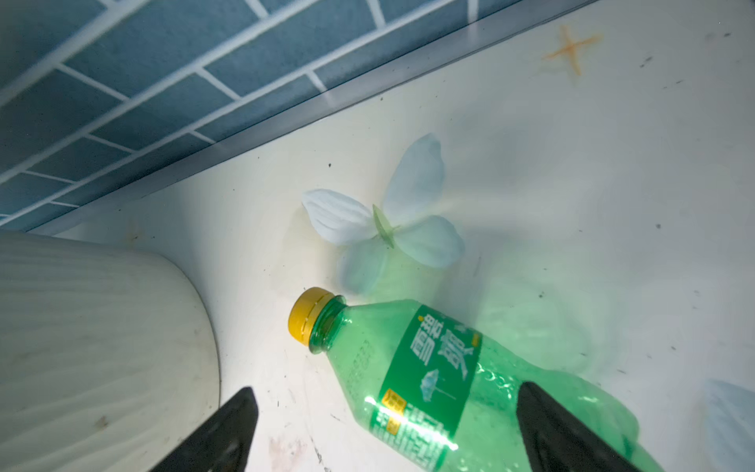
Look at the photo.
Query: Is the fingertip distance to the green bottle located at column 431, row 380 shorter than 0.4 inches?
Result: No.
